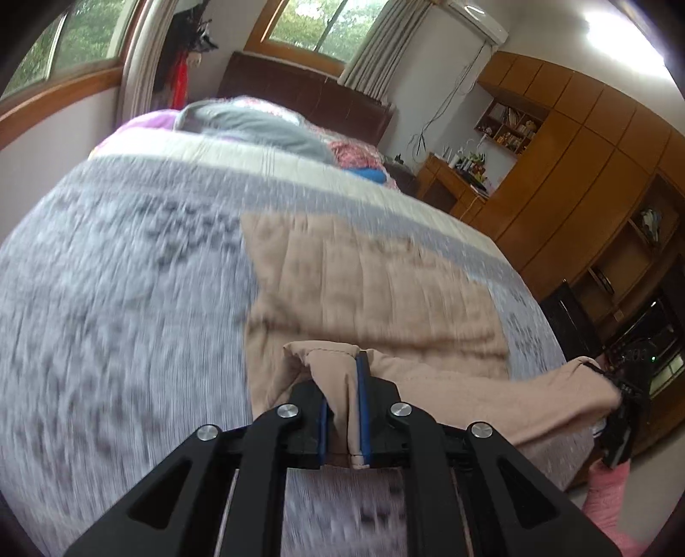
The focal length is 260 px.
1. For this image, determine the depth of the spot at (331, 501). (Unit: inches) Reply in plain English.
Around 7.5 in.
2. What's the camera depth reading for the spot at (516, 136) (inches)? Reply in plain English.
Somewhere near 79.9 in.
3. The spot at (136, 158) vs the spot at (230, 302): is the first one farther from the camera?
Yes
